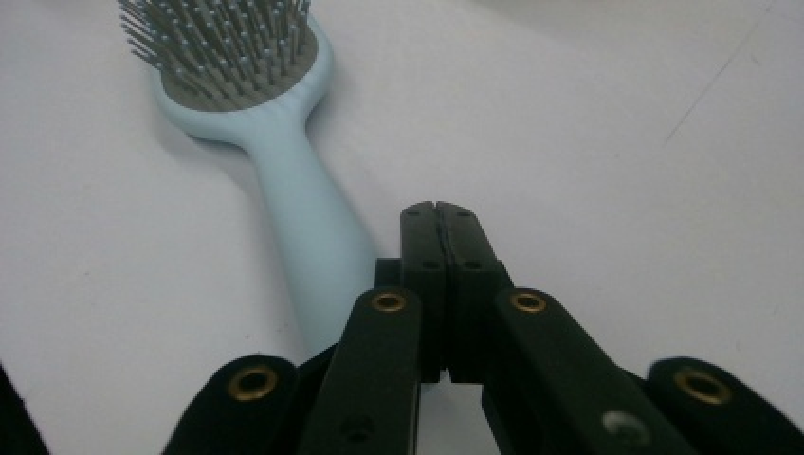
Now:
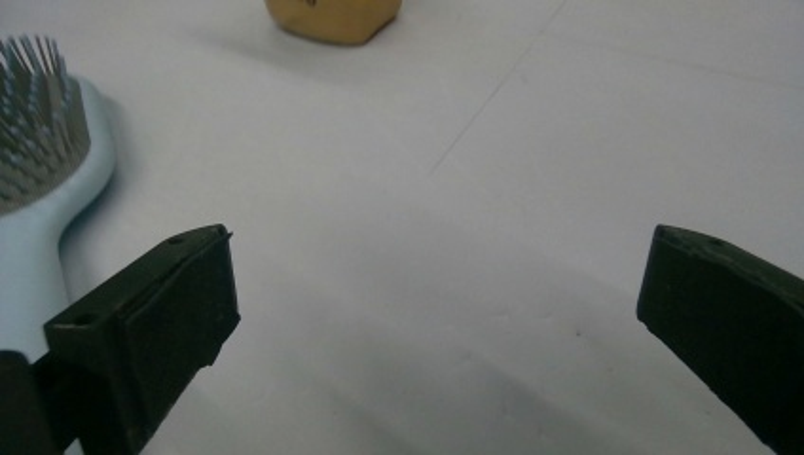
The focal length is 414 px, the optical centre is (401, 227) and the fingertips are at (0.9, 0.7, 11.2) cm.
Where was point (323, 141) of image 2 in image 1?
[539, 89]
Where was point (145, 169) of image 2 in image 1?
[355, 86]
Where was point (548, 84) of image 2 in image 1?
[783, 69]
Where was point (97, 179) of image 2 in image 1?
[328, 84]
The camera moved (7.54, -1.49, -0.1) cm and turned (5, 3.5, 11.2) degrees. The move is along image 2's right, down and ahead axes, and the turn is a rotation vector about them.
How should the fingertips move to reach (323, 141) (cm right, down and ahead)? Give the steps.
Same point in image 1: (539, 89)
Lens distortion: small
Corrected for the turn = (539, 89) rotated by (-5, -3.5, -11.2) degrees = (484, 109)
Shift in x = 484 - 323 = 161 px
Pixels from centre = 484 - 401 = 83 px
Depth = (focal length × move right - pixels from centre × move ahead) / shift = (414 × 7.54 - 83 × (-0.1)) / 161 = (3121.56 - (-8.3)) / 161 = 3129.86 / 161 = 19.4 cm
Right of the camera = (x - centre x) × depth / focal length = (323 - 401) × 19.4 / 414 = -3.7 cm
Down from the camera = (y - centre y) × depth / focal length = (141 - 227) × 19.4 / 414 = -4.0 cm
Offset = (right, down, depth) - fingertips = (-3.7, -4.0, 19.4) - (0.9, 0.7, 11.2) = (-4.6, -4.7, 8.2) cm
Would closing now pinch that exact spot? no
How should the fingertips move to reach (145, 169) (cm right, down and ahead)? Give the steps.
Same point in image 1: (355, 86)
Lens distortion: small
Corrected for the turn = (355, 86) rotated by (-5, -3.5, -11.2) degrees = (308, 138)
Shift in x = 308 - 145 = 163 px
Pixels from centre = 308 - 401 = -93 px
Depth = (focal length × move right - pixels from centre × move ahead) / shift = (414 × 7.54 - (-93) × (-0.1)) / 163 = (3121.56 - 9.3) / 163 = 3112.26 / 163 = 19.1 cm
Right of the camera = (x - centre x) × depth / focal length = (145 - 401) × 19.1 / 414 = -11.8 cm
Down from the camera = (y - centre y) × depth / focal length = (169 - 227) × 19.1 / 414 = -2.7 cm
Offset = (right, down, depth) - fingertips = (-11.8, -2.7, 19.1) - (0.9, 0.7, 11.2) = (-12.7, -3.4, 7.9) cm
Would closing now pinch that exact spot? no
